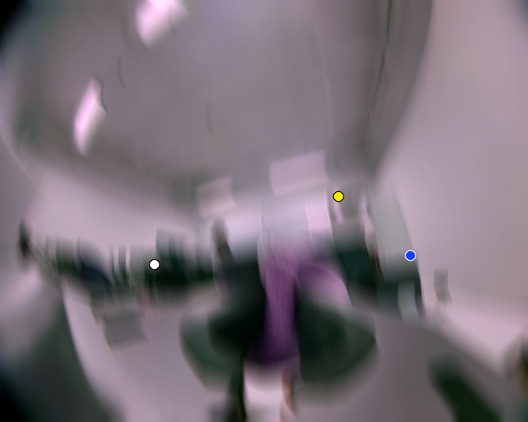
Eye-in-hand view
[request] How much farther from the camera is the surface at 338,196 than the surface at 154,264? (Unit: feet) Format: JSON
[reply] {"result_ft": 6.1}
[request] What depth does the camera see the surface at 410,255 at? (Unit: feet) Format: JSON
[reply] {"result_ft": 5.2}
